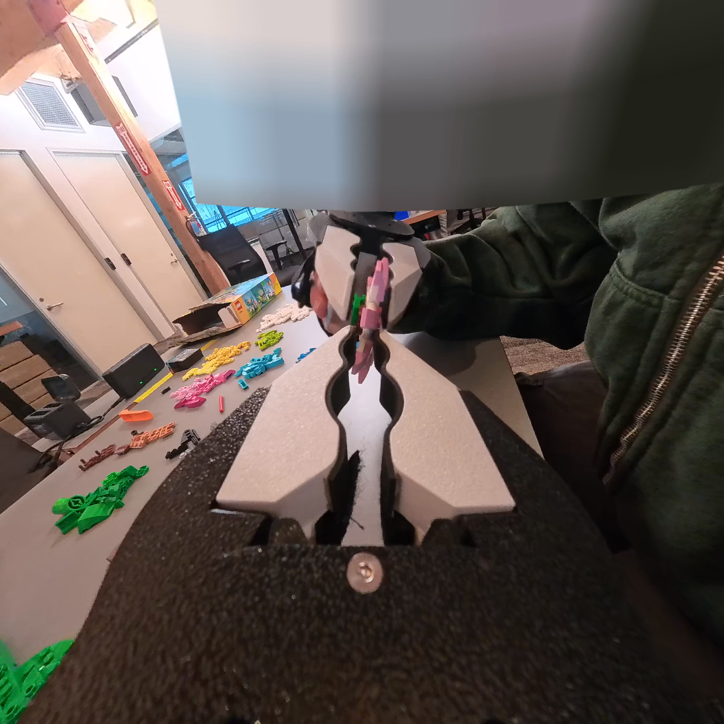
Input: Measure pixel column 651, row 499 to pixel column 398, row 476, straight line. I need it in millimeters.
Output: 210 millimeters
Input: Work out how far pixel column 236, row 276 is from the camera's viewpoint. I need it in millimeters.
Output: 2580 millimeters
Input: Distance, pixel column 236, row 276 to pixel column 115, row 105, in millimeters?
Output: 2176 millimeters
Input: Compared to pixel column 398, row 476, how much farther from the lens is pixel column 468, row 238, in millimeters?
Output: 265 millimeters
Input: How much distance separates the camera from pixel column 323, row 324, in millimeters?
Output: 220 millimeters
